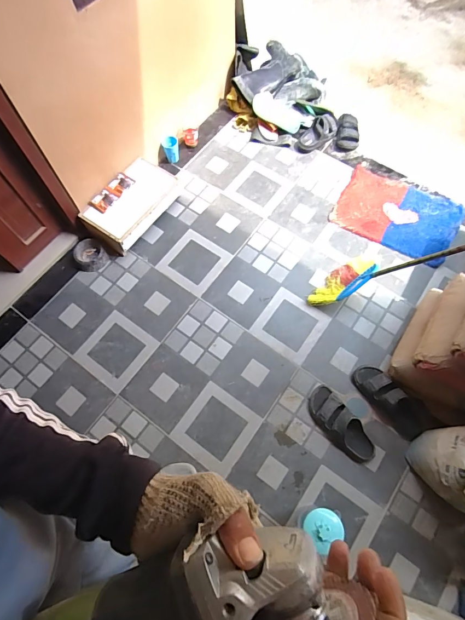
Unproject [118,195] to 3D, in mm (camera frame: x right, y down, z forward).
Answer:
(-530, -530, 1647)

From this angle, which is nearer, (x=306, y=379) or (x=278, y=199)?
(x=306, y=379)

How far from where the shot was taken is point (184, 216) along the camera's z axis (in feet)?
5.811

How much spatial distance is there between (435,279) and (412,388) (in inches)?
24.04

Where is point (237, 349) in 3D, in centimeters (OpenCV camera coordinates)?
(2.1, 16.6, 147.6)

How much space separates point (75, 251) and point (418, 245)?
5.391ft

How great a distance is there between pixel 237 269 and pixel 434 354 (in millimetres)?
877

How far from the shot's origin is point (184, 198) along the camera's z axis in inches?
71.58

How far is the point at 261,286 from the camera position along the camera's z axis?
1.612 m

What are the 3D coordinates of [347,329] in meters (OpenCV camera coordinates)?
(0.499, 0.084, 1.537)

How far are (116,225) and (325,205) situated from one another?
3.397 feet

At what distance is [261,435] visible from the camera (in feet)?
4.412

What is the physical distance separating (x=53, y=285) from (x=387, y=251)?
1.568 metres

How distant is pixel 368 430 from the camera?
1374 millimetres

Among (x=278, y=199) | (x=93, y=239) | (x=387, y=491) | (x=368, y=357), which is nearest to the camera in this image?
(x=387, y=491)

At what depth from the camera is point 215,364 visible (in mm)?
1452

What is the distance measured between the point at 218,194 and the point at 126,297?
726 millimetres

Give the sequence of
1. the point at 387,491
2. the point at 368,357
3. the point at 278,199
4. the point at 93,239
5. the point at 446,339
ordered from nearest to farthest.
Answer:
the point at 446,339
the point at 387,491
the point at 368,357
the point at 93,239
the point at 278,199

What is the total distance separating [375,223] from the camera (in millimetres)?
1783

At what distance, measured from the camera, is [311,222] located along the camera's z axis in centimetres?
176.8

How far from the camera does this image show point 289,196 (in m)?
1.836

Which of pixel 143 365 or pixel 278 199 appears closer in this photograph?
pixel 143 365

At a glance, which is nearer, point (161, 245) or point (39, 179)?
point (39, 179)
